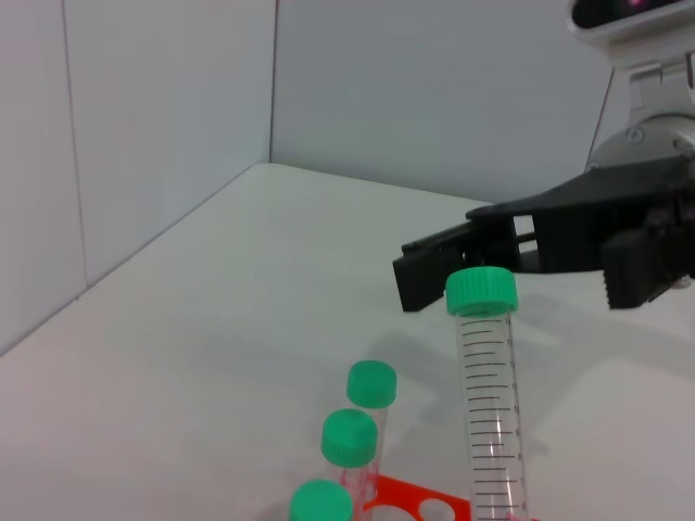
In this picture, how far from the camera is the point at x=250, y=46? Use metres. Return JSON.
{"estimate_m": 0.703}
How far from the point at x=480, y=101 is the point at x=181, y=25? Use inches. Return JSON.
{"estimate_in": 13.6}
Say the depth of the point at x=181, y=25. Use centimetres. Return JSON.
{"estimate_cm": 56.0}
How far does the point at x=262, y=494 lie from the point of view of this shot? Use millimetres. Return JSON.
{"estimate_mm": 366}
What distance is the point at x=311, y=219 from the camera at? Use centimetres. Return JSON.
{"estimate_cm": 69.0}
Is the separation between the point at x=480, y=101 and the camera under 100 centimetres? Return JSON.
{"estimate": true}
